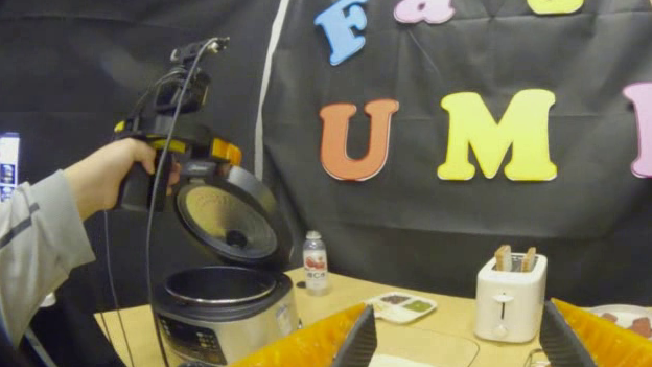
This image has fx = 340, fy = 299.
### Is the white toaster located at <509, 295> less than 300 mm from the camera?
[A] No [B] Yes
A

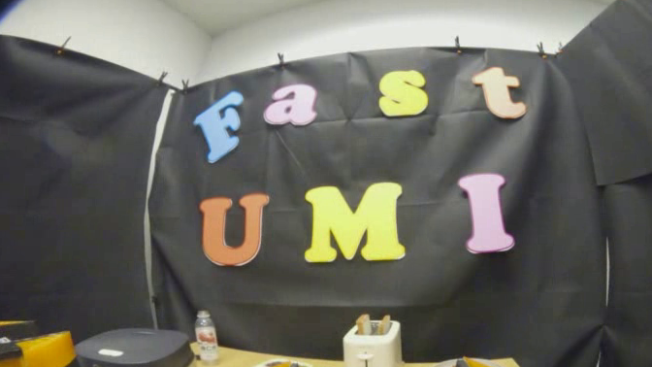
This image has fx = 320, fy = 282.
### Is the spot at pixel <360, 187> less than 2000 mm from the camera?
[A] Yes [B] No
A

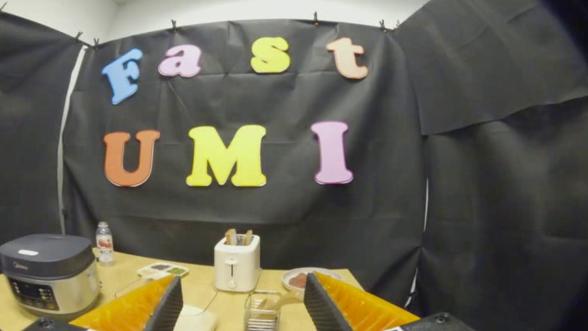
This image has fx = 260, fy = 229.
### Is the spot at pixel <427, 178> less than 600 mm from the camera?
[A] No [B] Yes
A

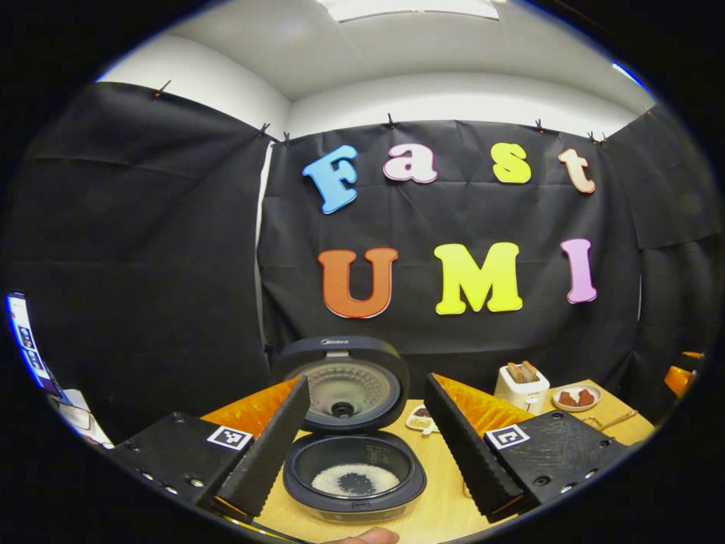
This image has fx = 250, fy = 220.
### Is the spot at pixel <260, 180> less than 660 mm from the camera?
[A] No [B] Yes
A

